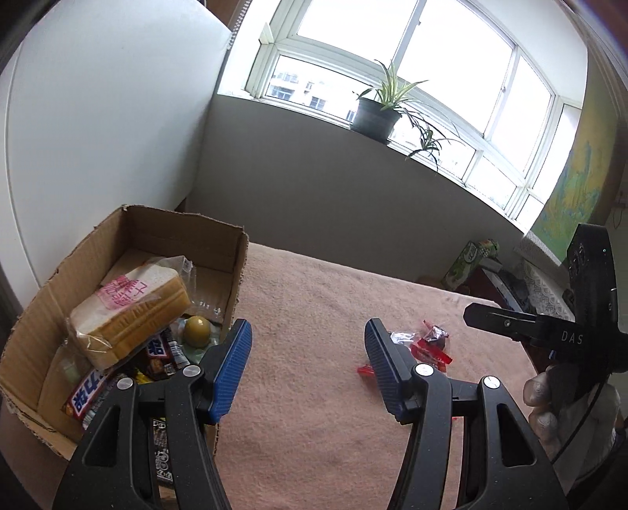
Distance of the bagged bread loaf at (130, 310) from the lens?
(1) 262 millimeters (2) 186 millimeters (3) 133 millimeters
(3)
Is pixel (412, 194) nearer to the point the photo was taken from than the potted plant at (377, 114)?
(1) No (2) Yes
(1)
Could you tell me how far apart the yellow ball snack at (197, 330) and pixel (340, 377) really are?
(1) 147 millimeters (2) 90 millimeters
(1)
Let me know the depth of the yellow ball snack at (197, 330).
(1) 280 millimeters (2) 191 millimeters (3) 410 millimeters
(2)
